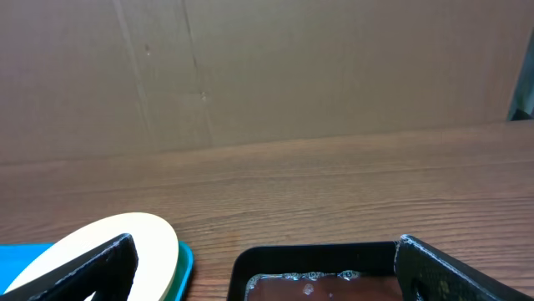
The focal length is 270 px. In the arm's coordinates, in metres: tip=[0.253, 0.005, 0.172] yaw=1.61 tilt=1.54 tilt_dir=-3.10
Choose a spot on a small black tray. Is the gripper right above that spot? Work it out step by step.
Small black tray: at (368, 257)
Spot straight below the gripper: below the picture
Error right in the picture ≈ 0.086 m
Error up in the picture ≈ 0.127 m
Picture right, in the arm's axes = (cos(yaw), sin(yaw)) = (cos(1.61), sin(1.61)) = (-0.039, 0.999)
Picture up, in the arm's axes = (-sin(yaw), cos(yaw)) = (-0.999, -0.039)
Move = error right · picture right + error up · picture up = 0.086 · (-0.039, 0.999) + 0.127 · (-0.999, -0.039) = (-0.130, 0.081) m
New position = tip + move = (0.253, 0.005) + (-0.130, 0.081) = (0.123, 0.086) m
Length of the move = √((-0.130)² + 0.081²) = 0.153 m
Lined up (within 0.02 m)? 0.153 ≥ 0.02, so no
